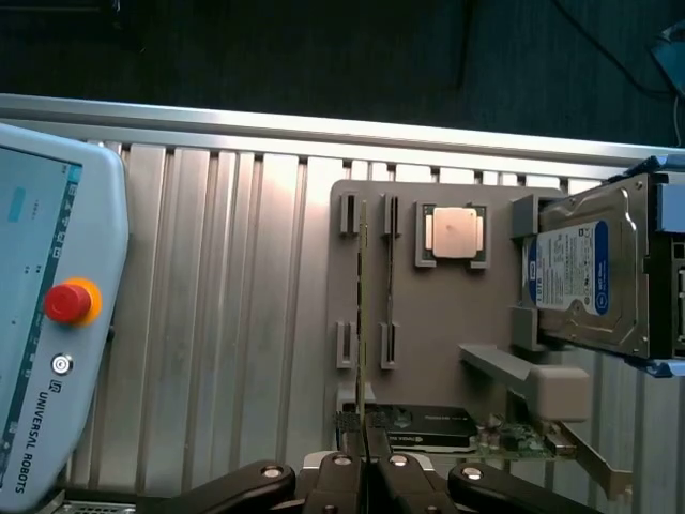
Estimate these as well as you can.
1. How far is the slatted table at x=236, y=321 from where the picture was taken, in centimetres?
36.8
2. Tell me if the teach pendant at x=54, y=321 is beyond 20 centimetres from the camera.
yes
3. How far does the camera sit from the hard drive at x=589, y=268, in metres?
0.270
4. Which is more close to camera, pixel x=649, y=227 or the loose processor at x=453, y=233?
pixel x=649, y=227
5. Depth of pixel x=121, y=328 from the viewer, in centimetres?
36.4
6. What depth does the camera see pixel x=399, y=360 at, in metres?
0.361
